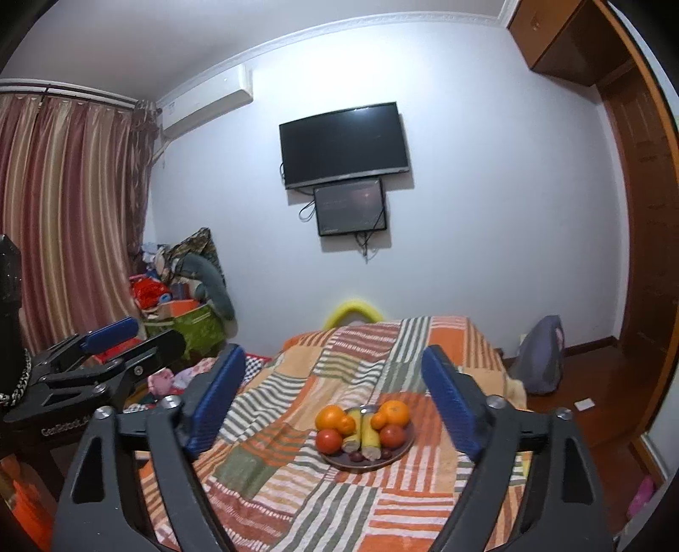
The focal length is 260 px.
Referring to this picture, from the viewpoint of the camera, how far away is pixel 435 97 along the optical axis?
121.6 cm

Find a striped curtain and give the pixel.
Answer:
[64, 212]

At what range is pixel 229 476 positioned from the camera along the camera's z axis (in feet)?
1.14

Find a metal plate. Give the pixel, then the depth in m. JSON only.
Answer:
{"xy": [340, 464], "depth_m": 0.378}

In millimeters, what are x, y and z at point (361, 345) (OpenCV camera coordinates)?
(91, 194, 787)

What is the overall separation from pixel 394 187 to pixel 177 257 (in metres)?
1.52

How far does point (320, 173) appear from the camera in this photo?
1.42 meters

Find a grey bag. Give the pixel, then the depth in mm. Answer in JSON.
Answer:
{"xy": [543, 357], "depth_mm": 1068}

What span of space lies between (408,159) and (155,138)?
2.21 metres

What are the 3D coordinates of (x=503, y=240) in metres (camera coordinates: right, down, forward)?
(1.010, -0.243, 1.289)

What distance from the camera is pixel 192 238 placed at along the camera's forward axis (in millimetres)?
1673

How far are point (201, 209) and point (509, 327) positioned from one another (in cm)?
230.1

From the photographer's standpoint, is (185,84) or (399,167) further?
(185,84)

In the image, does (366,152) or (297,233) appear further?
(297,233)

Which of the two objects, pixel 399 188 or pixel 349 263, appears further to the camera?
pixel 349 263

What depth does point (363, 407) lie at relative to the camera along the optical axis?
54.0cm

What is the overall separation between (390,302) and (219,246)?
1247 millimetres

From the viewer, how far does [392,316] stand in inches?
61.15

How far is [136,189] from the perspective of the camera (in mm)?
1624

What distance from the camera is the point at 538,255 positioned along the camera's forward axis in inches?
48.74
